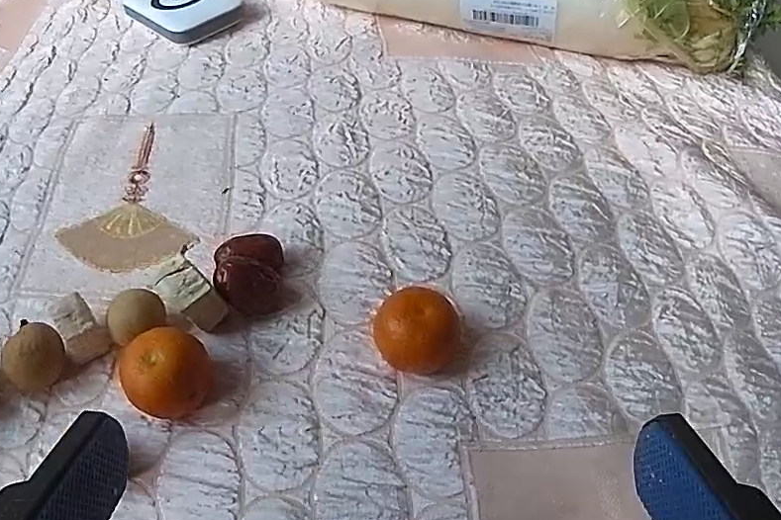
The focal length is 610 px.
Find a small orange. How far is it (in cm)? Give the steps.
Position in the image: (417, 319)
Edges: (372, 330), (460, 330)
Size in pixels = 460 − 372 = 88 px
Real size ≈ 3.2 cm
Distance = focal length × real size ÷ size in pixels = 610 × 3.2 ÷ 88 = 22.2 cm
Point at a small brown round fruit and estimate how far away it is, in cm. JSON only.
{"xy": [32, 355], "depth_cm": 21.1}
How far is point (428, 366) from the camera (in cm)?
21.9
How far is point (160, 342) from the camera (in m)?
0.209
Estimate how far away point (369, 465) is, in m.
0.206
